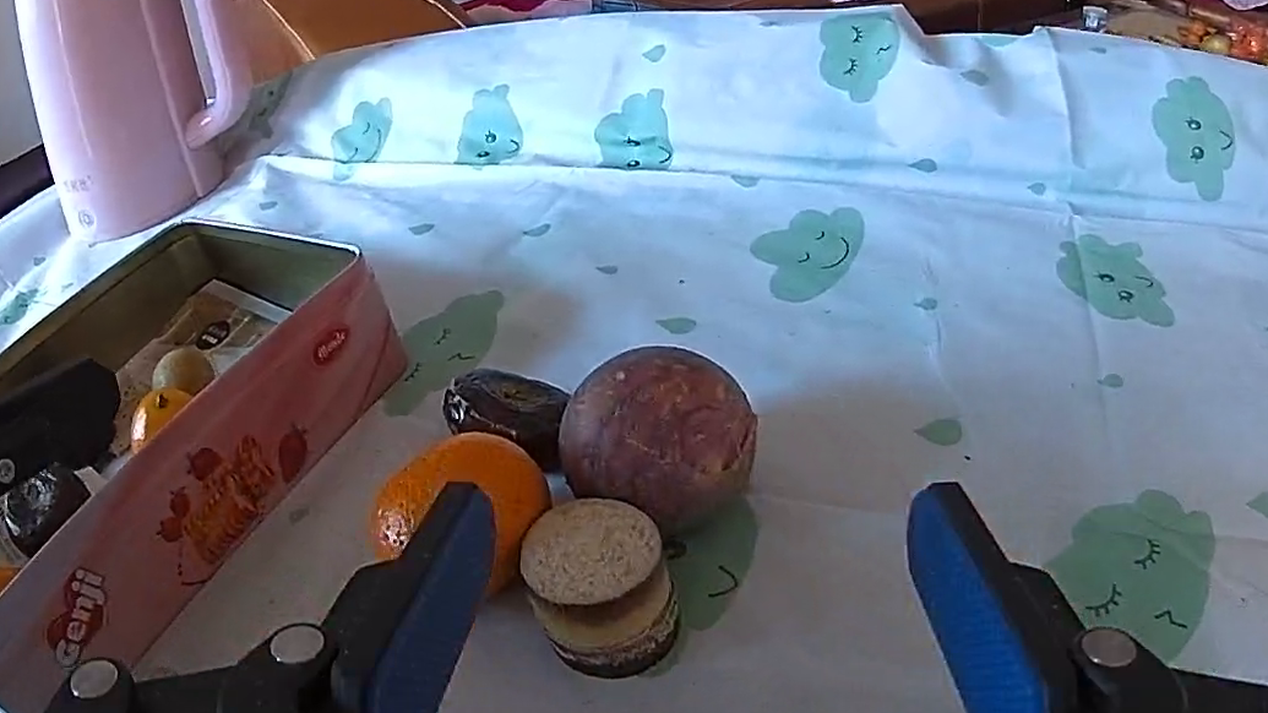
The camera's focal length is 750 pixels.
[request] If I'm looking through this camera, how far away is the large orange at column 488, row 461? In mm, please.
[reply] 168 millimetres or so.
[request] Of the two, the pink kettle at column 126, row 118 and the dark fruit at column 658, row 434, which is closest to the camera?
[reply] Closer: the dark fruit
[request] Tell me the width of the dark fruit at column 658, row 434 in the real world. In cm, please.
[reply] Somewhere near 4.7 centimetres.
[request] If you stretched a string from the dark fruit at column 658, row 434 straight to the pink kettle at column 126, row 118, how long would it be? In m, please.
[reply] approx 0.452 metres
